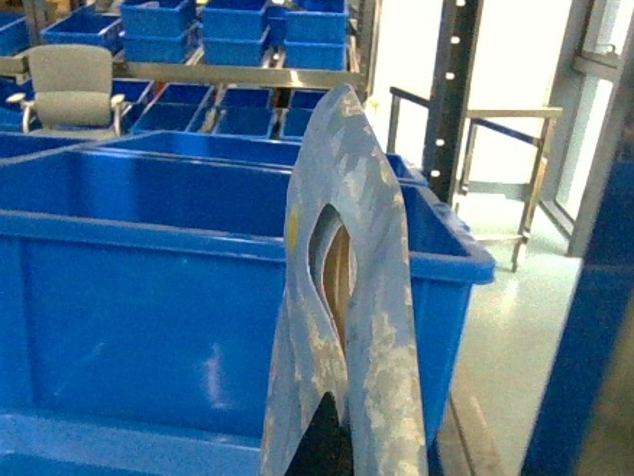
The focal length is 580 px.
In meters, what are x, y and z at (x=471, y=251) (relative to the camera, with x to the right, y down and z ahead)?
(0.109, 0.010, 0.414)

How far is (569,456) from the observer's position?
0.883 ft

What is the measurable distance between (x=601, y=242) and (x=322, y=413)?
21.9 cm

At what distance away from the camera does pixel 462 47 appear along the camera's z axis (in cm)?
83.6

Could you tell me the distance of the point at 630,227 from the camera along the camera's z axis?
0.237 metres

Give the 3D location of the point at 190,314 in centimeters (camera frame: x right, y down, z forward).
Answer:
(-9.0, 5.5, 40.9)

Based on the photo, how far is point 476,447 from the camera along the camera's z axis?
18.47 inches

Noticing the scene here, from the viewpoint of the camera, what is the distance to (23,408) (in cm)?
43.8

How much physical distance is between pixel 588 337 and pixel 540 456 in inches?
3.25

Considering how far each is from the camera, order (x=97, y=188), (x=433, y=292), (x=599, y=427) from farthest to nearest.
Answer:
(x=97, y=188) > (x=433, y=292) > (x=599, y=427)

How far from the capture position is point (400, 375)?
0.072 metres

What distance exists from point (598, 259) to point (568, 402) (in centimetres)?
7.2

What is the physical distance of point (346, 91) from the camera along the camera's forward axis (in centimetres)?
13.5

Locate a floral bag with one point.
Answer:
(351,337)

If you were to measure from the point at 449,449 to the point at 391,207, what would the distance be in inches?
16.02

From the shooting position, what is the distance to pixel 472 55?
0.840 meters

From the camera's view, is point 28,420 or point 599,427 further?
point 28,420

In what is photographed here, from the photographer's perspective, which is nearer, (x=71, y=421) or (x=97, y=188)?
(x=71, y=421)
